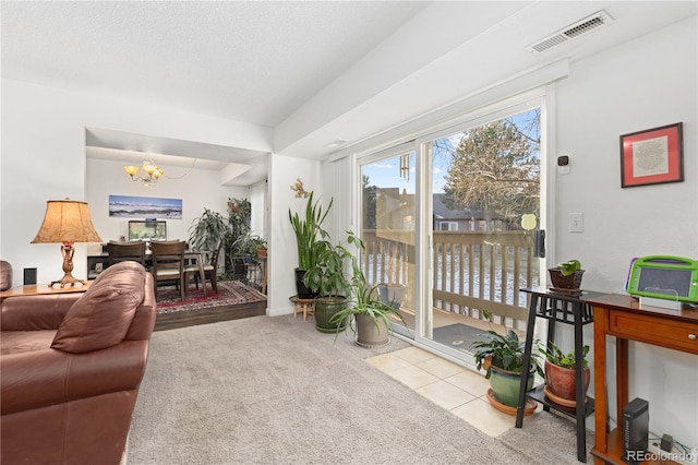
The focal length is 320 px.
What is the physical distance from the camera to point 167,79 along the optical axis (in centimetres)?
298

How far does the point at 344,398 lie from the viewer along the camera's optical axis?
2.15 m

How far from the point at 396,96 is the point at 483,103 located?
661 mm

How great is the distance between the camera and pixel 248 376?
8.16 feet

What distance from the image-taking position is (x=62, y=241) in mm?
2576

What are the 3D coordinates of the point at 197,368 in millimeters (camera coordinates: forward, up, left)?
(2621, -1108, 1232)

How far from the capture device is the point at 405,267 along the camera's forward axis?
11.4ft

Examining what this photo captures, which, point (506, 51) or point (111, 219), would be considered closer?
point (506, 51)

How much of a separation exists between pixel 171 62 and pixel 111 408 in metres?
2.58

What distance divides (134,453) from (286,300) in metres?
2.84

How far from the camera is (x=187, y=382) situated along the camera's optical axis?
2.38 m

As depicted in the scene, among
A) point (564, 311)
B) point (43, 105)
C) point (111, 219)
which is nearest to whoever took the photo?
point (564, 311)

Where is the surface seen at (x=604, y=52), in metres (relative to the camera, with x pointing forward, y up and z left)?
(1.82, 1.02, -1.45)

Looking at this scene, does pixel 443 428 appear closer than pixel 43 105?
Yes

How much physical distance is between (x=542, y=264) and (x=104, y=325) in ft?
8.19

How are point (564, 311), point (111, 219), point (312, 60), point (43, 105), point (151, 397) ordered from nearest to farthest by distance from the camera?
point (564, 311), point (151, 397), point (312, 60), point (43, 105), point (111, 219)

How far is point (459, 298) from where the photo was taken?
2.95m

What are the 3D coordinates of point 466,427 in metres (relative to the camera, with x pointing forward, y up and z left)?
(1.85, -1.12, -0.67)

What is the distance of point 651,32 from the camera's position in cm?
165

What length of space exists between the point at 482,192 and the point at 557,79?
35.7 inches

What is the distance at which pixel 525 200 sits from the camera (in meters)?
2.33

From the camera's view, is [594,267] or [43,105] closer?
[594,267]

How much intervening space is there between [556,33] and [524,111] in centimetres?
70
